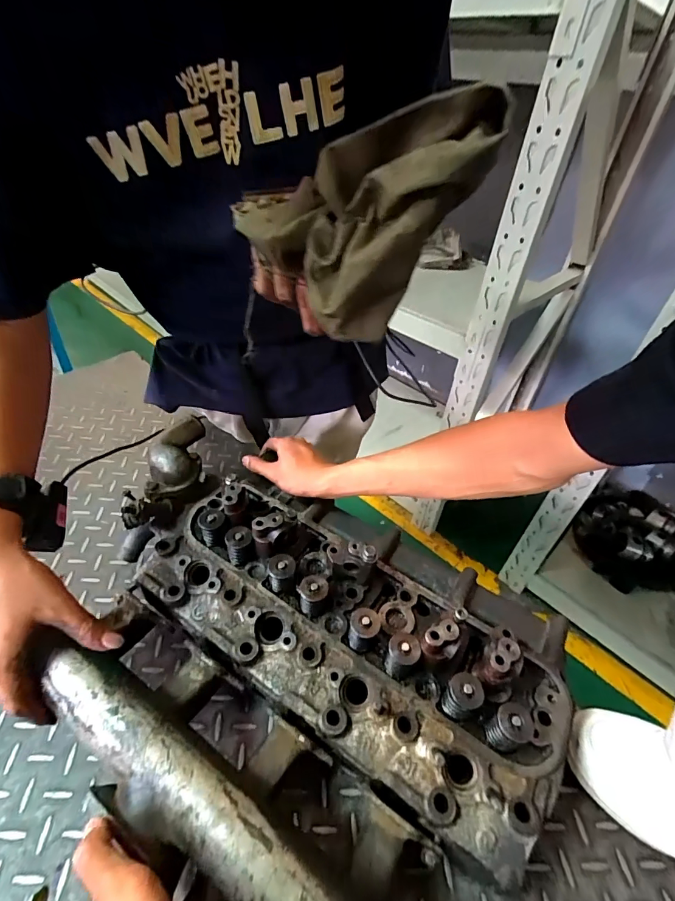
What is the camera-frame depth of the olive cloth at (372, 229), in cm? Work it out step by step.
Opposite edges: (263, 264), (512, 101)
True size across the view ≈ 17.4 cm
Size in pixels = √((512 - 263)² + (264 - 101)²) = 298 px
Focal length ≈ 410 px
Distance from the camera = focal length × true size / size in pixels = 410 × 17.4 / 298 = 23.9 cm
